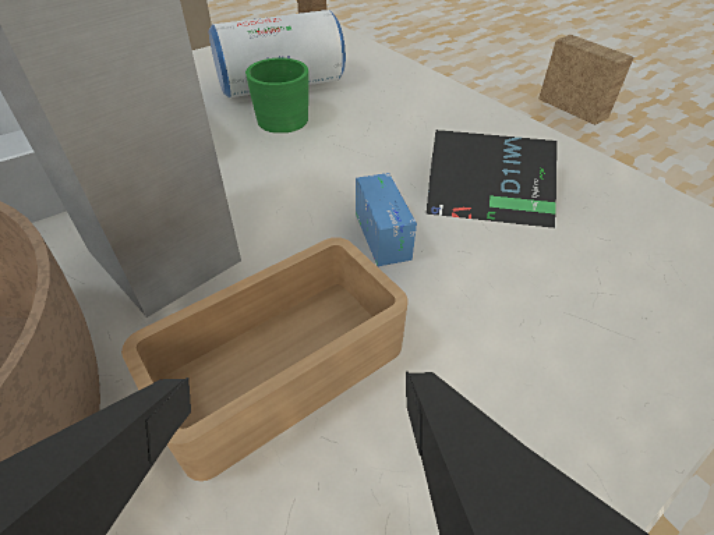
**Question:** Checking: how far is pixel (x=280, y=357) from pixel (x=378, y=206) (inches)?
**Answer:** About 4.5 inches

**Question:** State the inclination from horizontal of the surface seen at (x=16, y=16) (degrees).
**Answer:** About 90 degrees

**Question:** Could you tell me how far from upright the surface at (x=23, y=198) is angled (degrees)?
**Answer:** About 0 degrees

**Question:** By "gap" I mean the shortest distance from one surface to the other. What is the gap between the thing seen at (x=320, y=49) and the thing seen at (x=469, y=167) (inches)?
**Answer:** About 5.9 inches

